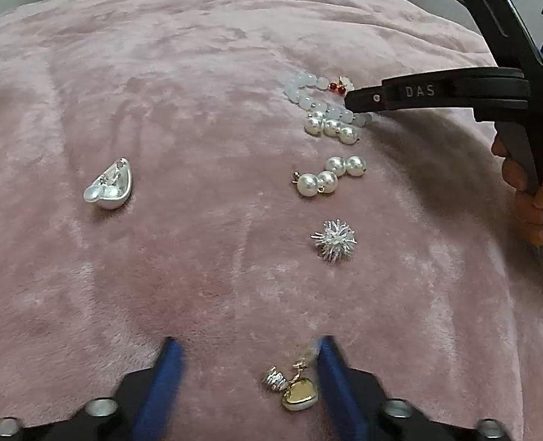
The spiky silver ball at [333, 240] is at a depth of 0.150 m.
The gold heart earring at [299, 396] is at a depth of 0.102 m.
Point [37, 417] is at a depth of 0.073 m.
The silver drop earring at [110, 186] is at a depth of 0.141 m.
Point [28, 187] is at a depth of 0.135 m.
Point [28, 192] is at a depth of 0.133 m.
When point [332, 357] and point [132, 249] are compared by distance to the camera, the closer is point [332, 357].
